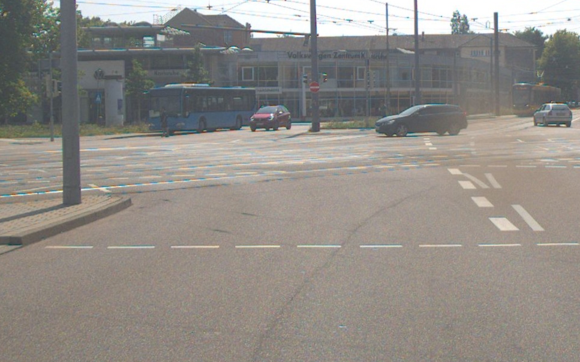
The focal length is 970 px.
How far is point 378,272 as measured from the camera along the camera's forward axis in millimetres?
9298

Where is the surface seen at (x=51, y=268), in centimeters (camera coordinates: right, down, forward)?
(-225, 78, 951)

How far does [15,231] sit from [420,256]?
4.72m

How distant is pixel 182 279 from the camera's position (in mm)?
8951

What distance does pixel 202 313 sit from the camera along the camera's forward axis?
7.52 meters

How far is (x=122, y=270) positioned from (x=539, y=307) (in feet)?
13.1

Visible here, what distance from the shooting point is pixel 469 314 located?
726cm

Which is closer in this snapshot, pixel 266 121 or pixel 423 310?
pixel 423 310

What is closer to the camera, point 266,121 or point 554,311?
point 554,311

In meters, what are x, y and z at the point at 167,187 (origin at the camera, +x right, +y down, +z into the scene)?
(-2.30, 0.11, 18.70)

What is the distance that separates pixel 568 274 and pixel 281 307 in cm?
307

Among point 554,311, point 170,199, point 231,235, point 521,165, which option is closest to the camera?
point 554,311

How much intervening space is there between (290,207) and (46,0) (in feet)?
230

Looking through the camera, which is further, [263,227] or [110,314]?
[263,227]

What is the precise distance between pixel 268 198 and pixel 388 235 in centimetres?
475

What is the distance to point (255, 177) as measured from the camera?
20.8m

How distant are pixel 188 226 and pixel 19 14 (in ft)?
210

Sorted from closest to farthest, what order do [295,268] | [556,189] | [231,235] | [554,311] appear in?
[554,311]
[295,268]
[231,235]
[556,189]

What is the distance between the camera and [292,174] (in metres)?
21.6

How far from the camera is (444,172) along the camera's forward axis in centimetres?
2127

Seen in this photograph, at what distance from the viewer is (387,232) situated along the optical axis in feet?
40.5

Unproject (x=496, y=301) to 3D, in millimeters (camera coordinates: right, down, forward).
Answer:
(1660, 929, 7768)

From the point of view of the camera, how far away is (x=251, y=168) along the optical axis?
2423 centimetres
